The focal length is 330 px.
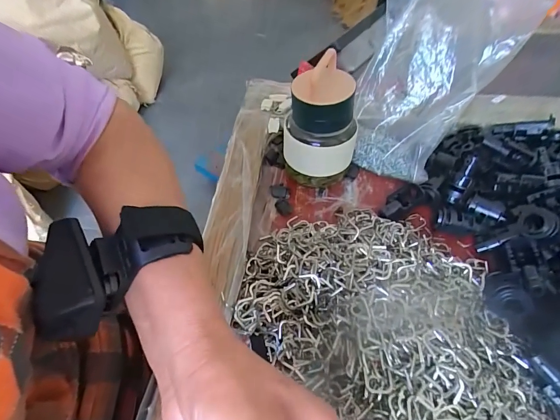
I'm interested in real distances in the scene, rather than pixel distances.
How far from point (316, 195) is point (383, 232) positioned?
10.2 centimetres

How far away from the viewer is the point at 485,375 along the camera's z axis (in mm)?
227

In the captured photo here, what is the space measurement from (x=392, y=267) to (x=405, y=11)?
276 mm

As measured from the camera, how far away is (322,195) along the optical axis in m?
0.380

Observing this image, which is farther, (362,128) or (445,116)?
(362,128)

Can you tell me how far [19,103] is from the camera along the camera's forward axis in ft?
0.605

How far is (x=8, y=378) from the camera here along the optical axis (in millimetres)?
138

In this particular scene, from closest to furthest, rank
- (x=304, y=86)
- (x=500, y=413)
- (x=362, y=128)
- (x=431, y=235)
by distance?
(x=500, y=413)
(x=304, y=86)
(x=431, y=235)
(x=362, y=128)

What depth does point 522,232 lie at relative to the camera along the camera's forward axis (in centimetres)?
30.0

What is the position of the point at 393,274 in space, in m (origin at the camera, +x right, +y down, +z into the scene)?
(0.091, 0.052, 0.267)

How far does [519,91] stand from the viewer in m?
0.441

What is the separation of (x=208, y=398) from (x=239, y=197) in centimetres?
23.6

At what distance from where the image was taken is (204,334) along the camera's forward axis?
158 millimetres

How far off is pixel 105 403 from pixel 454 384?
0.841 ft

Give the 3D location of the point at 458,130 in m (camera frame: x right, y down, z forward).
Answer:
(0.220, -0.098, 0.412)

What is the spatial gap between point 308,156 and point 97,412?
0.916 ft

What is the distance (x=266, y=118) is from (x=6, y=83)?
0.297 m

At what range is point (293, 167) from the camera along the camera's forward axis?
36.1 centimetres

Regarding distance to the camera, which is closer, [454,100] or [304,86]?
[304,86]

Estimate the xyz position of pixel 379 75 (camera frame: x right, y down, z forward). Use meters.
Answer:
(0.111, -0.150, 0.371)

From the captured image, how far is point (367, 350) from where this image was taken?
230 millimetres

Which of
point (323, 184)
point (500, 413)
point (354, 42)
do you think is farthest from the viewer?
point (354, 42)

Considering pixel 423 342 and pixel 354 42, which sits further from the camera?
pixel 354 42
